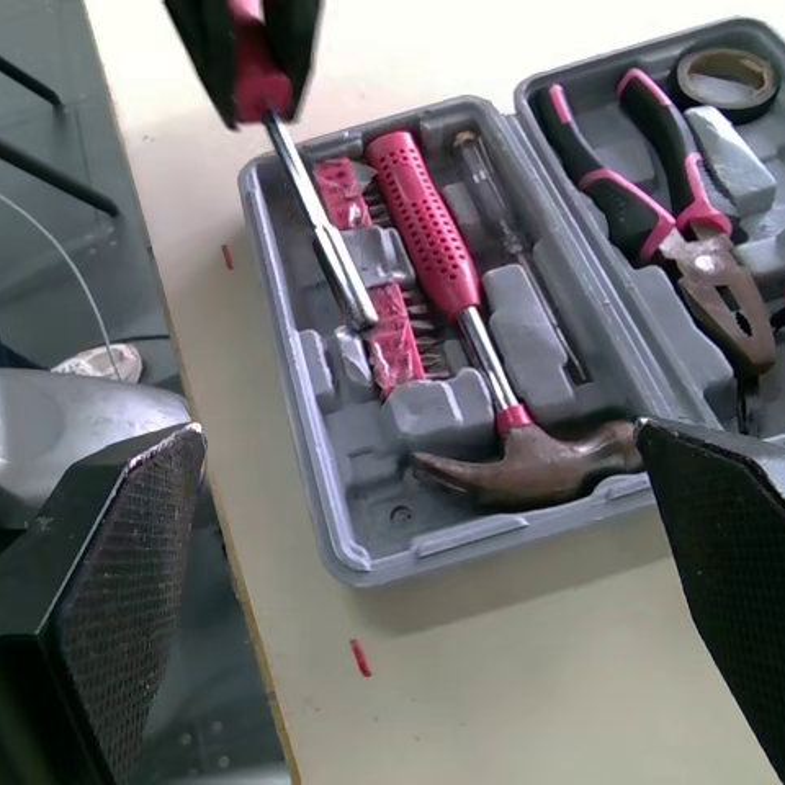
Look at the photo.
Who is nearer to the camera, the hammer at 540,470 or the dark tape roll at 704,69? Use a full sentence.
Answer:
Of the hammer at 540,470 and the dark tape roll at 704,69, the one in front from the camera's view is the hammer.
